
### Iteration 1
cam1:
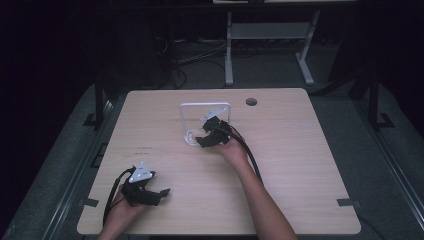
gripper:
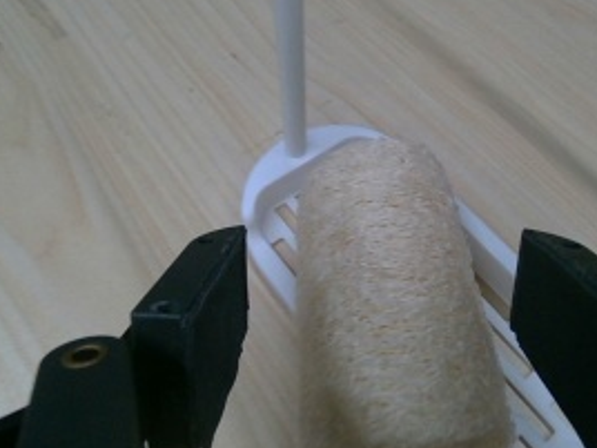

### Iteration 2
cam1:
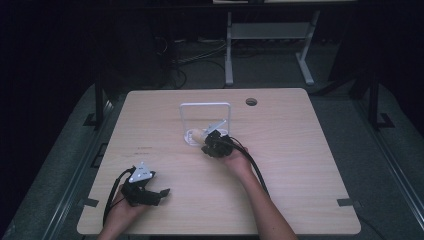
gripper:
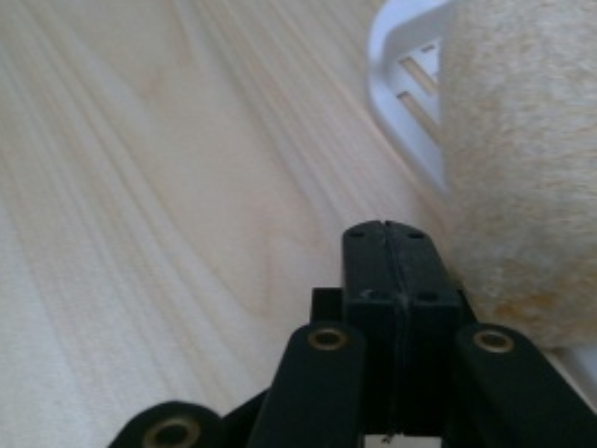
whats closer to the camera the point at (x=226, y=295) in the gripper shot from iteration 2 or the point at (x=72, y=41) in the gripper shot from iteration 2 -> The point at (x=226, y=295) in the gripper shot from iteration 2.
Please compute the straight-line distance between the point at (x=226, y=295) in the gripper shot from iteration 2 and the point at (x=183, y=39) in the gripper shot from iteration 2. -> 9.1 cm.
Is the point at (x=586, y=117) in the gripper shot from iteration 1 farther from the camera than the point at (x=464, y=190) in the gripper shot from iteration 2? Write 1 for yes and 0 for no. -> 1
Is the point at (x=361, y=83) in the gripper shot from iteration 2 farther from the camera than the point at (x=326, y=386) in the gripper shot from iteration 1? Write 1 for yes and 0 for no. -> 1
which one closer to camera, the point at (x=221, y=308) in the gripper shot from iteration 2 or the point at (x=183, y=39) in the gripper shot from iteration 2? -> The point at (x=221, y=308) in the gripper shot from iteration 2.
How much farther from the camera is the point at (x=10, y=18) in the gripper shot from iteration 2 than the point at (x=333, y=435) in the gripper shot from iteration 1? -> 7.1 cm.
